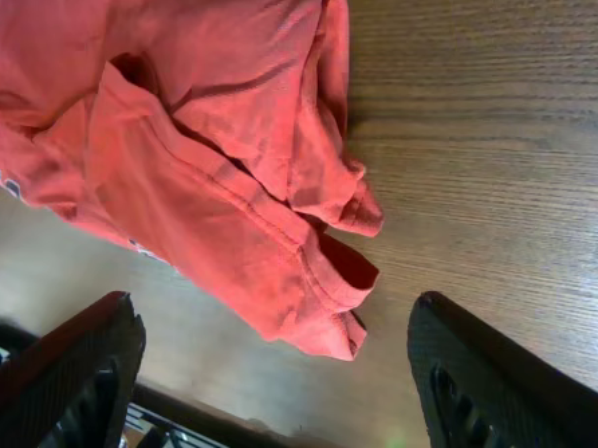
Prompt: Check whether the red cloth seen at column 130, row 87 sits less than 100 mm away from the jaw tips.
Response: no

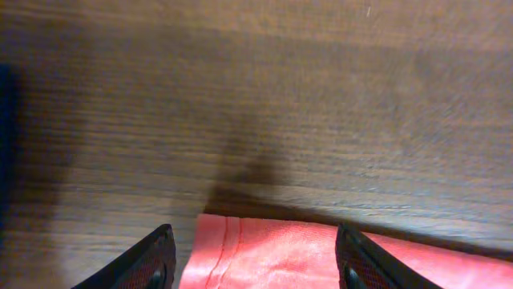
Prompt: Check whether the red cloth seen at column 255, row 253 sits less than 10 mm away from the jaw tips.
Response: no

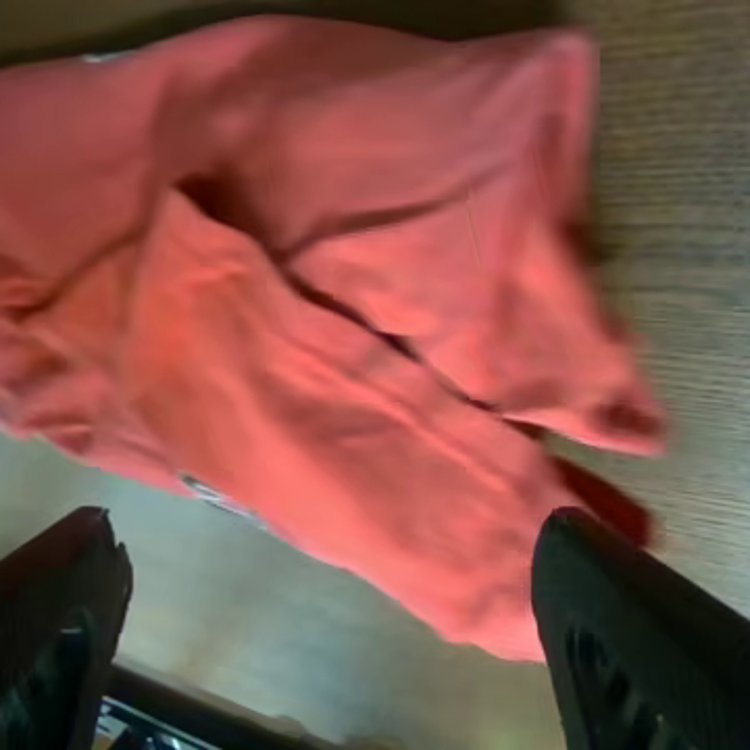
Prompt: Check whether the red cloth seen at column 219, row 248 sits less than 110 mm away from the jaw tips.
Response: no

